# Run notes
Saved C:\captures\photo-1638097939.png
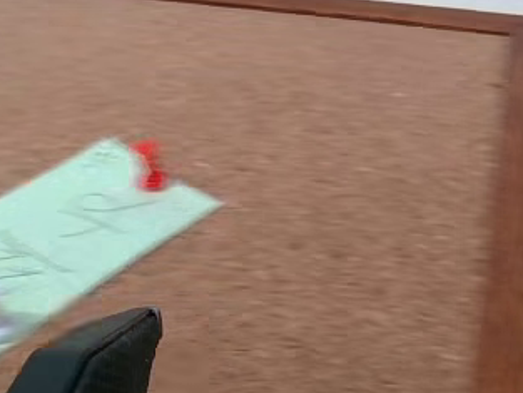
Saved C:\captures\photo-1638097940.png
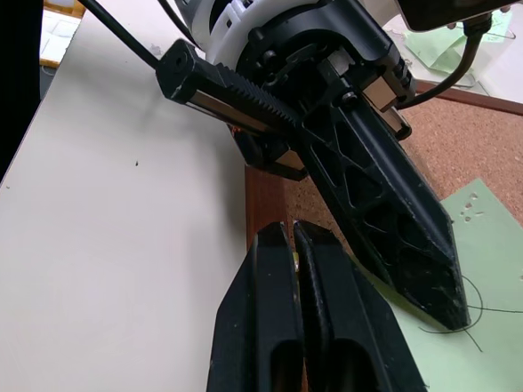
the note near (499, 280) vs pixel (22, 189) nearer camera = the note near (499, 280)
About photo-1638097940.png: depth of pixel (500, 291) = 9.2 centimetres
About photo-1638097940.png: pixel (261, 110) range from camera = 10.4 centimetres
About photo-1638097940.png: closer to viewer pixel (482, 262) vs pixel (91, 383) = pixel (482, 262)
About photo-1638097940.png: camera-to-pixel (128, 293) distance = 13.8 centimetres
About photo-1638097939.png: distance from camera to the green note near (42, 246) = 17.3 centimetres
